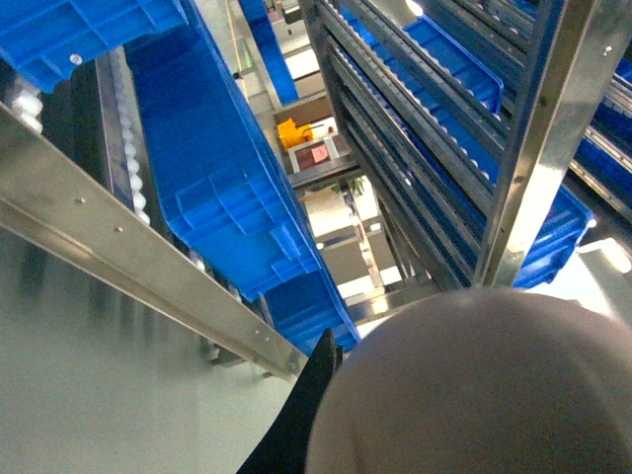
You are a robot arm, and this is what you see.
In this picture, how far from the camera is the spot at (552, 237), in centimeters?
84.0 centimeters

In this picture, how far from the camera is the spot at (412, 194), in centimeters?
119.5 centimeters

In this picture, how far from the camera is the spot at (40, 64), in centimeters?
35.5 centimeters

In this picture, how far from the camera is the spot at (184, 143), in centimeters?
60.5 centimeters

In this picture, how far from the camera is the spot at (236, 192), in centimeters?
54.2 centimeters

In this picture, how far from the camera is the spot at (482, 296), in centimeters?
8.5 centimeters

